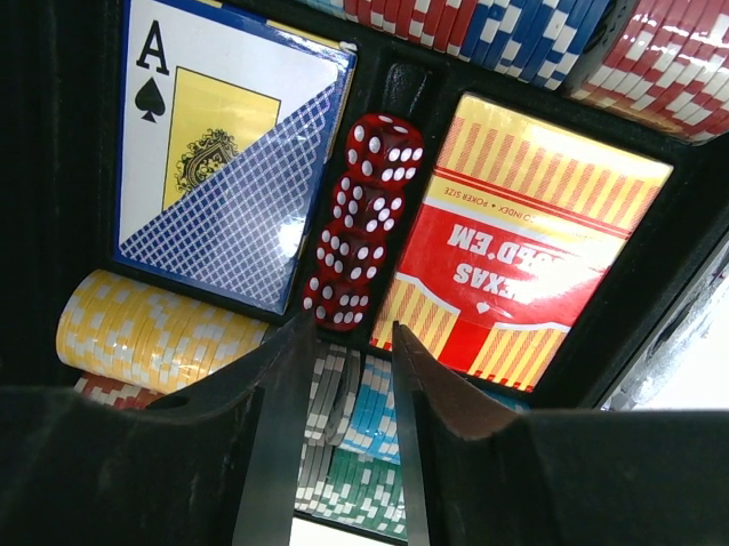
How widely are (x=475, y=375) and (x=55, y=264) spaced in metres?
0.151

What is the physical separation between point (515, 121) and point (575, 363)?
8.8 centimetres

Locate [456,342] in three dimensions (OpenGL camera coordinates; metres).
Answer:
(0.033, -0.025, -0.160)

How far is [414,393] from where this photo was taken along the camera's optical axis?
90 millimetres

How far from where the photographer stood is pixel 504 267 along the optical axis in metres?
0.146

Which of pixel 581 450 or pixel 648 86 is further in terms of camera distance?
pixel 648 86

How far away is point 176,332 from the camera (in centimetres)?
15.6

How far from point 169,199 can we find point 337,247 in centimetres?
5.8

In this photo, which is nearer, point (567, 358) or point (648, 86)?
point (648, 86)

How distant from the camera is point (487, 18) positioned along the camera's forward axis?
0.102 m

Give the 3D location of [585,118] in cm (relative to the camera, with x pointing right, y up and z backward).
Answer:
(6.2, 4.4, -12.5)

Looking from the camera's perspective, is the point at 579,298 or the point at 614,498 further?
the point at 579,298

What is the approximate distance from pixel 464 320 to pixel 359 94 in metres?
0.082

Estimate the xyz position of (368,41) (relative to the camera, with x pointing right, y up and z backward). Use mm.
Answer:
(1, 63, -122)

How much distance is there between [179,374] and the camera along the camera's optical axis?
6.15 inches

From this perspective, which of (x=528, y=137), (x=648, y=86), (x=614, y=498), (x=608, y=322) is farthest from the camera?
(x=608, y=322)

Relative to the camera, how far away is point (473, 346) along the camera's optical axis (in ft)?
0.526

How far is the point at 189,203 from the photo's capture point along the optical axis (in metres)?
0.148

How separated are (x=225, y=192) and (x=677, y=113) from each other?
0.419ft

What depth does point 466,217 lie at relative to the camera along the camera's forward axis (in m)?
0.140

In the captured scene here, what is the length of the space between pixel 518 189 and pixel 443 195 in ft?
0.073

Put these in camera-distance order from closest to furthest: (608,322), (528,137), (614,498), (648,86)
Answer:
(614,498) < (648,86) < (528,137) < (608,322)

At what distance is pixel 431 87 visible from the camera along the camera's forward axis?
0.442ft
